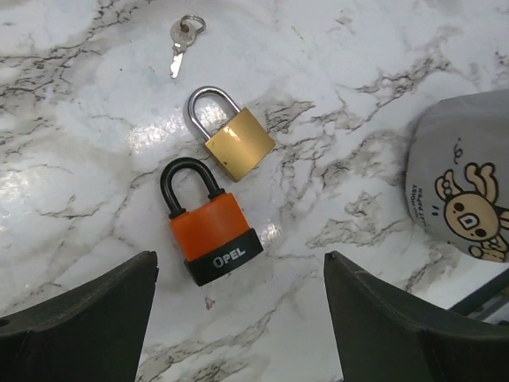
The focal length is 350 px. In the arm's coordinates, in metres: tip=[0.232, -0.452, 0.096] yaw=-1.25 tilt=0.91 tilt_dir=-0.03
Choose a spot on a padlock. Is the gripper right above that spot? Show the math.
Padlock: pixel (215, 238)
Going straight down, the gripper lands at: (204, 245)
Gap right in the image ≈ 0.006 m
Gap up in the image ≈ 0.004 m
Image right, in the arm's axes = (cos(yaw), sin(yaw)) = (cos(-1.25), sin(-1.25)) = (0.315, -0.949)
Image up, in the arm's axes = (-sin(yaw), cos(yaw)) = (0.949, 0.315)
Move = gap right · image right + gap up · image up = 0.006 · (0.315, -0.949) + 0.004 · (0.949, 0.315) = (0.006, -0.004) m
Target = tip + move = (0.232, -0.452) + (0.006, -0.004) = (0.238, -0.456) m
Distance to move = √(0.006² + (-0.004)²) = 0.007 m
Lined up (within 0.02 m)? 0.007 < 0.02, so yes
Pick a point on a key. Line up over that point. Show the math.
Key: pixel (184, 33)
Going straight down, the gripper lands at: (204, 245)
Gap right in the image ≈ -0.007 m
Gap up in the image ≈ 0.128 m
Image right, in the arm's axes = (cos(yaw), sin(yaw)) = (cos(-1.25), sin(-1.25)) = (0.315, -0.949)
Image up, in the arm's axes = (-sin(yaw), cos(yaw)) = (0.949, 0.315)
Move = gap right · image right + gap up · image up = -0.007 · (0.315, -0.949) + 0.128 · (0.949, 0.315) = (0.119, 0.047) m
Target = tip + move = (0.232, -0.452) + (0.119, 0.047) = (0.351, -0.405) m
Distance to move = √(0.119² + 0.047²) = 0.128 m
Lined up before moving (within 0.02 m)? 0.128 ≥ 0.02, so no
